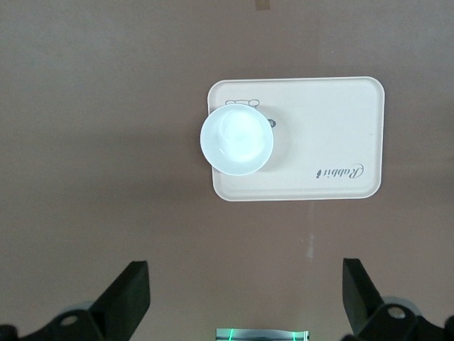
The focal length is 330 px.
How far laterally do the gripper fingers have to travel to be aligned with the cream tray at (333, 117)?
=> About 0.125 m right, I think.
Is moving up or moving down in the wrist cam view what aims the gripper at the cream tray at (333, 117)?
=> Camera frame says up.
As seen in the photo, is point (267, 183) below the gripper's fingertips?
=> No.
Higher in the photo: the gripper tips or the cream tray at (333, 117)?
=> The cream tray at (333, 117) is higher in the photo.
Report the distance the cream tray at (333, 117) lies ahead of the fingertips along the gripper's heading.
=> Looks like 0.424 m.
